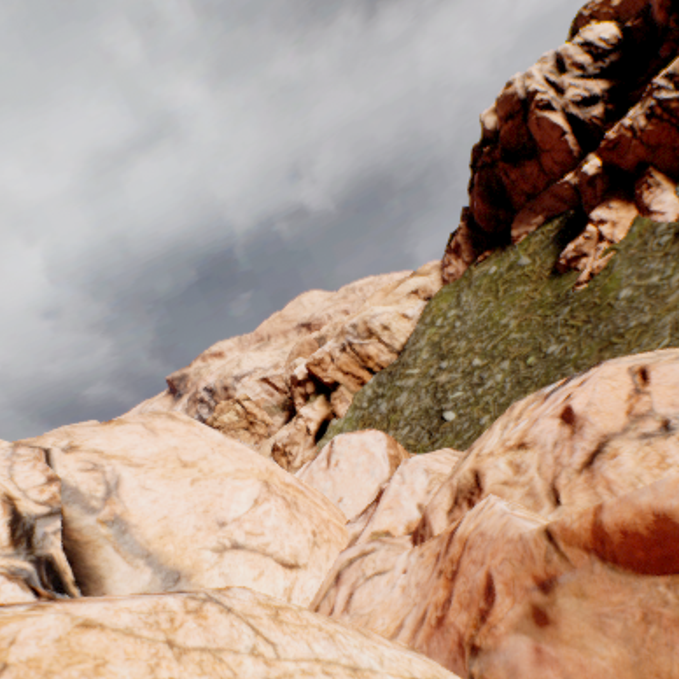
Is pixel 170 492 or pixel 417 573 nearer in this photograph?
pixel 417 573

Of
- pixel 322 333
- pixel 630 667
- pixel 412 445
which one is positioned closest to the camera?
pixel 630 667

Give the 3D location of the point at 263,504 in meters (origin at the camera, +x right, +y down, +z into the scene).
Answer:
(-2.19, 4.78, 15.41)

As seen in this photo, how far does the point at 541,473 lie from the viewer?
35.2 ft

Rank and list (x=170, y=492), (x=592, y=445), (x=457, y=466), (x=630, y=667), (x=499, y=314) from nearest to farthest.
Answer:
(x=630, y=667), (x=592, y=445), (x=457, y=466), (x=170, y=492), (x=499, y=314)

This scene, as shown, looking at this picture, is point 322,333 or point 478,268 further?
point 322,333

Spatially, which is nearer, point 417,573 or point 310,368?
point 417,573

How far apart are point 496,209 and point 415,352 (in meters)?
15.4

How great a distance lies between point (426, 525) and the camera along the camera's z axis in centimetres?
1226

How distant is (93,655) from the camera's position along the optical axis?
5300mm

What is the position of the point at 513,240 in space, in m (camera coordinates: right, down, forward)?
(15.11, -8.26, 53.19)

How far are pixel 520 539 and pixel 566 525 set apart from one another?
807 mm

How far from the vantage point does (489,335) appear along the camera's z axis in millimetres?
45897

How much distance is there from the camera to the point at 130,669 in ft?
17.5

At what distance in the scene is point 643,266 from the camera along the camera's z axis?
35.7 meters

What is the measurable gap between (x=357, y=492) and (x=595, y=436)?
382 inches

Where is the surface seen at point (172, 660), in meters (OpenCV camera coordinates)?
(-1.89, 3.65, 5.75)

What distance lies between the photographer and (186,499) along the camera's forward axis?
14413 millimetres

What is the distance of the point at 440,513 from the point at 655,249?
99.1ft

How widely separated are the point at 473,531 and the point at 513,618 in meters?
2.21

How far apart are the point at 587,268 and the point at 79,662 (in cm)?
4099

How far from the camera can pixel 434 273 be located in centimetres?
6314

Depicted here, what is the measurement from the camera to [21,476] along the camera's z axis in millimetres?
11663
